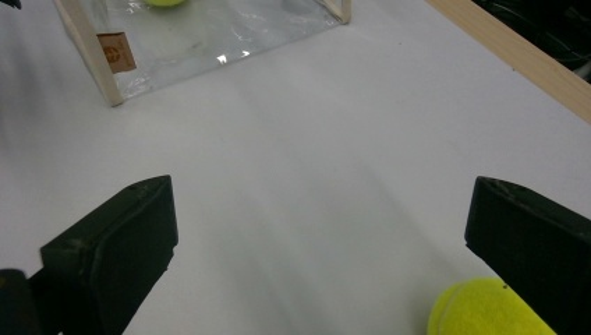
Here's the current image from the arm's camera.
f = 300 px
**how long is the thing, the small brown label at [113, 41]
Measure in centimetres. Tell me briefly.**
About 2.7cm.

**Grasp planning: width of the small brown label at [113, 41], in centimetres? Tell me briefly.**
Approximately 1.7cm.

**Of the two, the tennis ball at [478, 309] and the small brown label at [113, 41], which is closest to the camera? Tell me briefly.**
That's the tennis ball.

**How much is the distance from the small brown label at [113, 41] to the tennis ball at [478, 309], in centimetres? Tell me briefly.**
About 27.2cm, straight-line.

